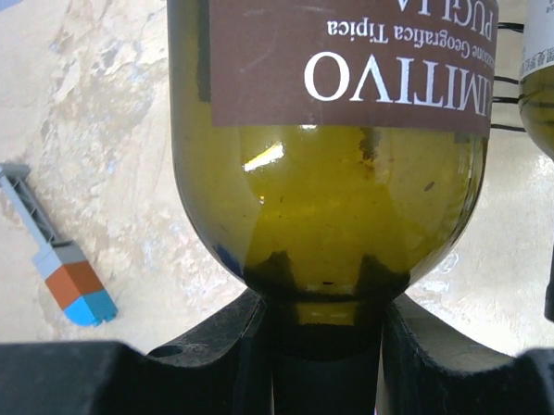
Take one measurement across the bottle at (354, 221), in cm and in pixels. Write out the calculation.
Real span ~ 6.6 cm
Edge pixels: (191, 221), (467, 221)
Span in pixels = 467 - 191 = 276 px
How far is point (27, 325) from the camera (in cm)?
47.7
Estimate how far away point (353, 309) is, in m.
0.097
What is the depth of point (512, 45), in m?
0.322
